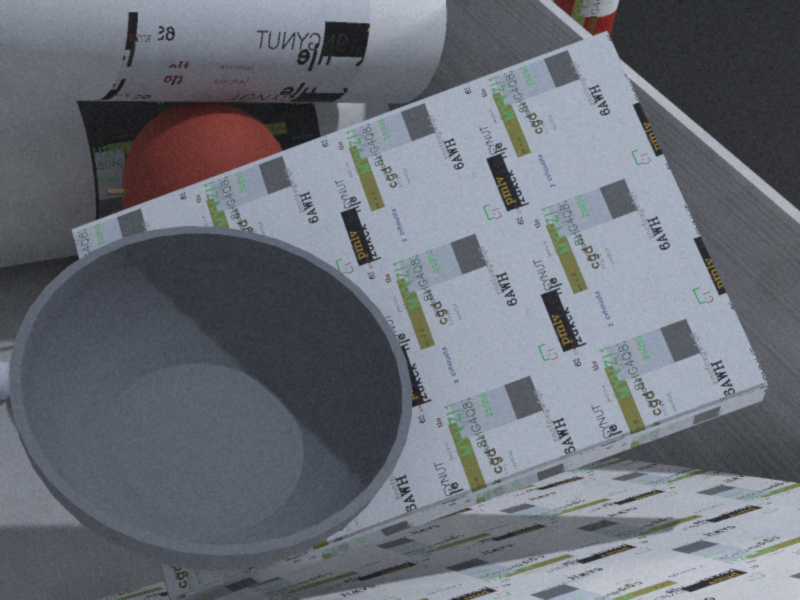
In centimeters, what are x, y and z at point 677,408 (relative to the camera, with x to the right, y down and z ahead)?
(8.4, 3.3, 41.8)

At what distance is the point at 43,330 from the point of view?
0.400 meters

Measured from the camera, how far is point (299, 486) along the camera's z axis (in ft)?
1.366

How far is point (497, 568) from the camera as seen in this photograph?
425 millimetres

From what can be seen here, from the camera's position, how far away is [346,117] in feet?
2.265

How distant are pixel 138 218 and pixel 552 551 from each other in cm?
17.5

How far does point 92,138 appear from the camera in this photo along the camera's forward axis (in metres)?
0.634

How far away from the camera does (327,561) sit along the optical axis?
18.52 inches

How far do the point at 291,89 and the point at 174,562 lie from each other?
0.285 metres

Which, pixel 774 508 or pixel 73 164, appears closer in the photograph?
pixel 774 508

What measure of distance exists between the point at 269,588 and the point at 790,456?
0.202 m

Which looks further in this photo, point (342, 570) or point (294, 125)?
point (294, 125)

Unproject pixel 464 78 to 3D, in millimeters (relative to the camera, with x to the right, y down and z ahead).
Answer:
(31, -108, 674)

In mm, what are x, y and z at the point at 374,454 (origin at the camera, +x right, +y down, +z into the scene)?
(-7, 45, 406)

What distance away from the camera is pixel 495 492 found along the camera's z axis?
1.408ft

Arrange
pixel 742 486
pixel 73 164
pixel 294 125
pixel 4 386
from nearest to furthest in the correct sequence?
1. pixel 742 486
2. pixel 4 386
3. pixel 73 164
4. pixel 294 125

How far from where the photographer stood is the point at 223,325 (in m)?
0.439

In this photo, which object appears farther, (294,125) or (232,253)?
(294,125)

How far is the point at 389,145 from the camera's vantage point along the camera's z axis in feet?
1.516

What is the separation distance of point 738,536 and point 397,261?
0.136 m

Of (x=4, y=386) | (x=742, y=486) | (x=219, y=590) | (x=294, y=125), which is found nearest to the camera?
(x=219, y=590)

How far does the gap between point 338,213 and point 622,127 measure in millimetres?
97

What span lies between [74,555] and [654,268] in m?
0.254
